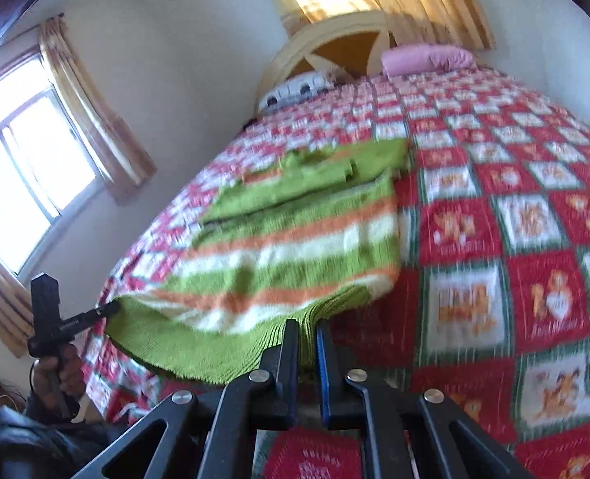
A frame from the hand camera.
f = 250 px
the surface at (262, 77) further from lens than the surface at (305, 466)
Yes

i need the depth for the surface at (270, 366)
About 8 centimeters

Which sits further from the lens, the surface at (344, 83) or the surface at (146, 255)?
The surface at (344, 83)

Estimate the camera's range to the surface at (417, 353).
About 17 centimeters

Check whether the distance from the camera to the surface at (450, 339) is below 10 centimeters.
No

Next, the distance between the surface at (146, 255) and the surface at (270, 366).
About 68 centimeters

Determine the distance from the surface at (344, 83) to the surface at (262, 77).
About 73 centimeters

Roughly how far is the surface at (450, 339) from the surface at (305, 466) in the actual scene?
About 16 centimeters

